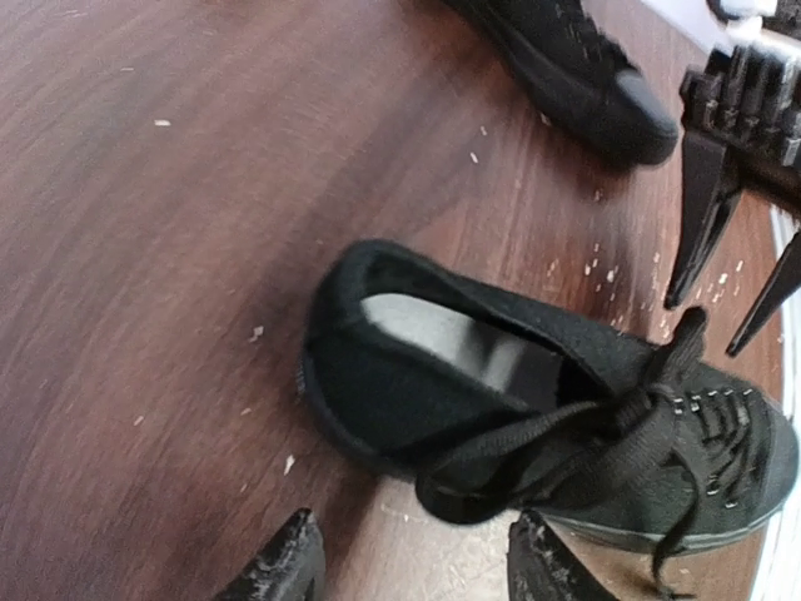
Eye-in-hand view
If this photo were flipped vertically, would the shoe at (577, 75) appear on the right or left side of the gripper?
right

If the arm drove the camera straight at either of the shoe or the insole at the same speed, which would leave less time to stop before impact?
the insole

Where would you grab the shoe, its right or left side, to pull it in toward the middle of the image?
left

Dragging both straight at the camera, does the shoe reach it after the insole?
yes

